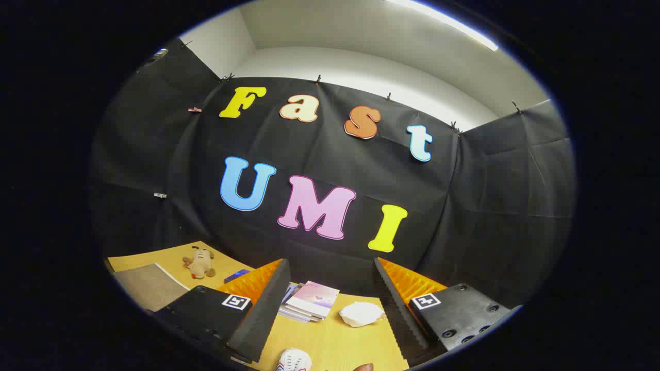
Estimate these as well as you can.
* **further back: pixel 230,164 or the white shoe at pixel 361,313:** pixel 230,164
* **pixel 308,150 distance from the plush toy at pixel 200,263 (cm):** 86.9
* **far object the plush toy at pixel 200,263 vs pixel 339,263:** pixel 339,263
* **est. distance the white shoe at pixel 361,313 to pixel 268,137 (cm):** 110.0
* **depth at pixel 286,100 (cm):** 93.1
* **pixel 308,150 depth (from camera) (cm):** 89.8
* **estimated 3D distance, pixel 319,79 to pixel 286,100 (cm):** 33.9
